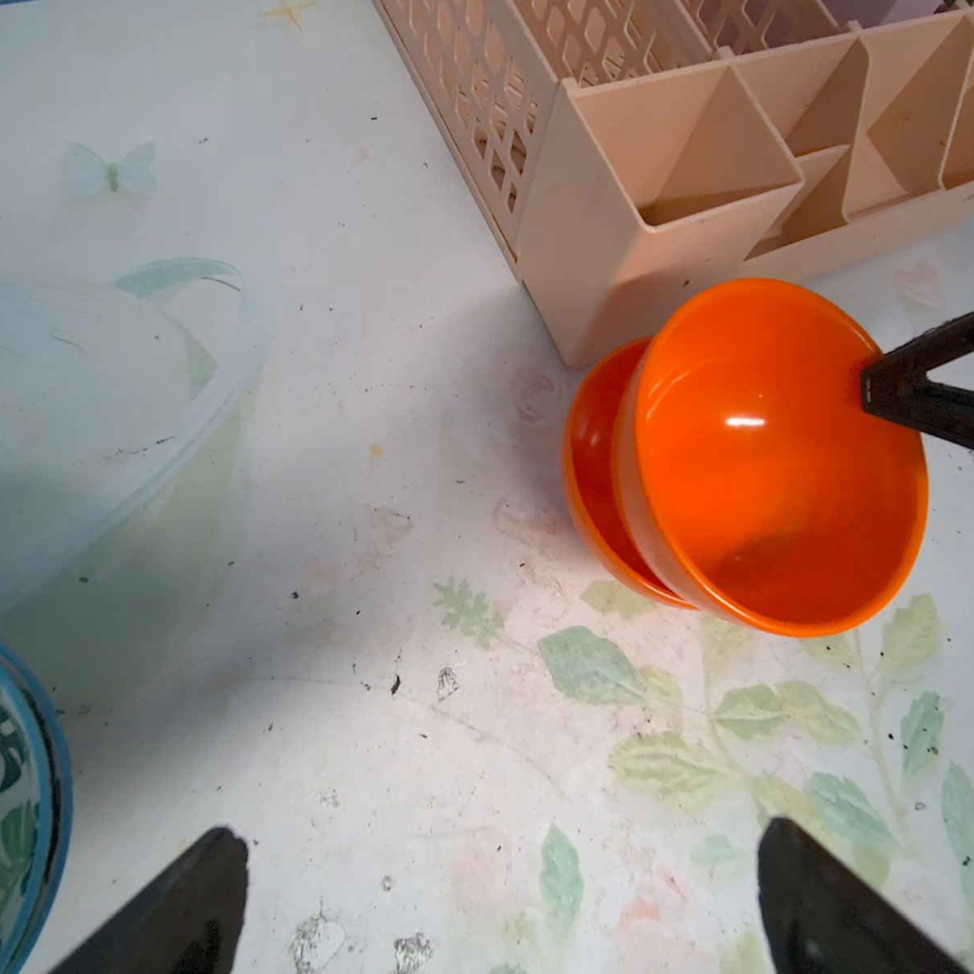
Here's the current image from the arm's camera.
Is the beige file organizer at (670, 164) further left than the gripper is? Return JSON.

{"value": false}

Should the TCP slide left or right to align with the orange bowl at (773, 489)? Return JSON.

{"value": "right"}

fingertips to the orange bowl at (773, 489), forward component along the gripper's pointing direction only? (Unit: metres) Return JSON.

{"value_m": 0.136}

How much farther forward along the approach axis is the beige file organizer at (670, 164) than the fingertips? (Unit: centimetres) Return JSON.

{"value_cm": 23.1}

